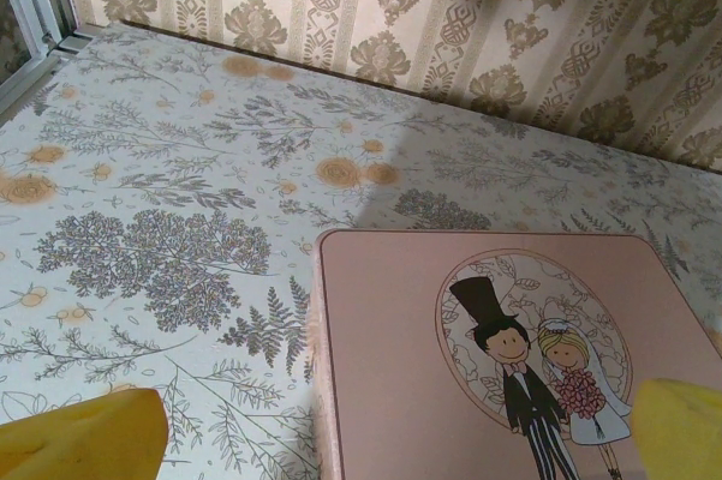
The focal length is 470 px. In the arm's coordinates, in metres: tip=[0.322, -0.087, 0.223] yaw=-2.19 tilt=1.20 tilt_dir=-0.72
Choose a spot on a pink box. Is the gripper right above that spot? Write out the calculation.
Pink box: at (398, 357)
Going straight down, the gripper lands: below the picture
Offset right in the picture ≈ 0.033 m
Offset up in the picture ≈ 0.076 m
Picture right, in the arm's axes = (cos(yaw), sin(yaw)) = (cos(-2.19), sin(-2.19)) = (-0.580, -0.814)
Picture up, in the arm's axes = (-sin(yaw), cos(yaw)) = (0.814, -0.580)
Move = offset right × picture right + offset up × picture up = 0.033 × (-0.580, -0.814) + 0.076 × (0.814, -0.580) = (0.043, -0.071) m
Target = tip + move = (0.322, -0.087) + (0.043, -0.071) = (0.365, -0.158) m
Distance to move = √(0.043² + (-0.071)²) = 0.083 m
Lined up (within 0.02 m)? 0.083 ≥ 0.02, so no
